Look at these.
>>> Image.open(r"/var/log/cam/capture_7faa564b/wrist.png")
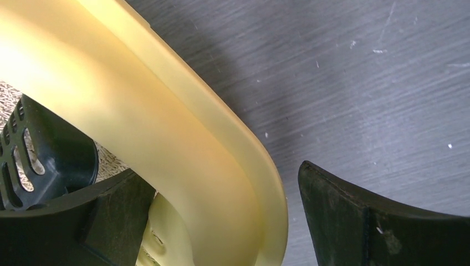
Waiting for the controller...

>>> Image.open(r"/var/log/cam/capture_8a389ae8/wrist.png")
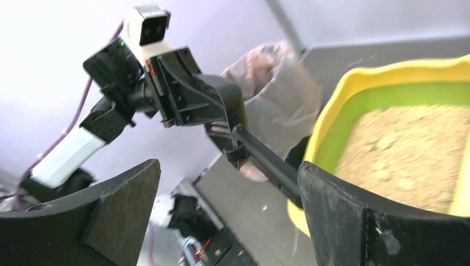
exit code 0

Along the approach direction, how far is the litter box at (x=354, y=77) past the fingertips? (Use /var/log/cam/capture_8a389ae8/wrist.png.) about 31.8 cm
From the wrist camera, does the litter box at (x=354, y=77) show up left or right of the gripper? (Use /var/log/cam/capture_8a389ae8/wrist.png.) right
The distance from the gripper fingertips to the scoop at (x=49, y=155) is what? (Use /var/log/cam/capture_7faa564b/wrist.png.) about 10.1 cm
